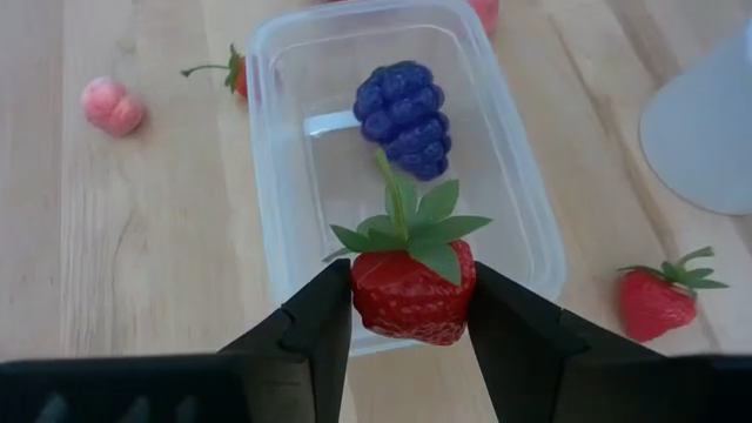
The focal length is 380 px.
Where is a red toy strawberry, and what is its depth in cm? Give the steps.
Pixel: (656, 293)
Opposite edges: (664, 262), (680, 325)
Size in the image = √((680 - 664)² + (325 - 262)²) = 65 px
True size ≈ 3.0 cm
Distance = focal length · true size / size in the image = 380 · 3.0 / 65 = 17.5 cm
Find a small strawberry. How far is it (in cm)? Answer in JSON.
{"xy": [236, 81], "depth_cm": 23.0}
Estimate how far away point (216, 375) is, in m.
0.034
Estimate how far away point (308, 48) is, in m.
0.210
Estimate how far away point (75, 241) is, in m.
0.212
